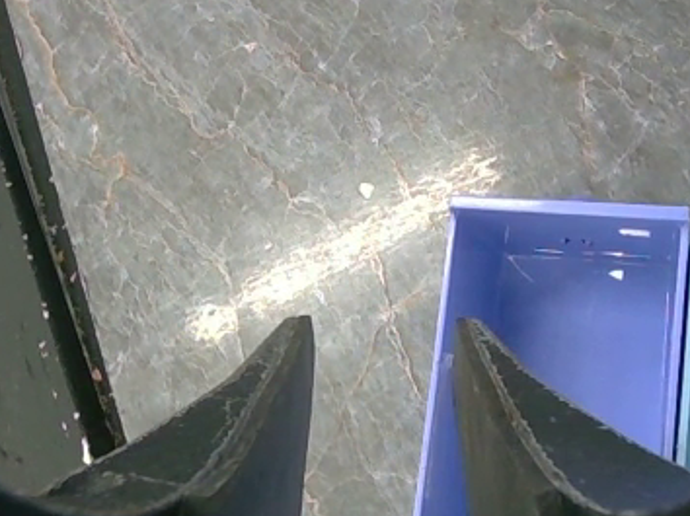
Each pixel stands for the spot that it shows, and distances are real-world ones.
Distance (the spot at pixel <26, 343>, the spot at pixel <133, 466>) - 13.0 in
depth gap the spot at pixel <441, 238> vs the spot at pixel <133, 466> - 9.4 in
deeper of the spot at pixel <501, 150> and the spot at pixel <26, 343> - the spot at pixel <26, 343>
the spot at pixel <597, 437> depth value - 3.5 in
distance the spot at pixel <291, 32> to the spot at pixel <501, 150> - 4.8 in
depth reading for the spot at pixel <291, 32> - 14.4 in
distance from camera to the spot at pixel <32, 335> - 15.2 in
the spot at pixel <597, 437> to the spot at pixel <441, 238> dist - 9.3 in
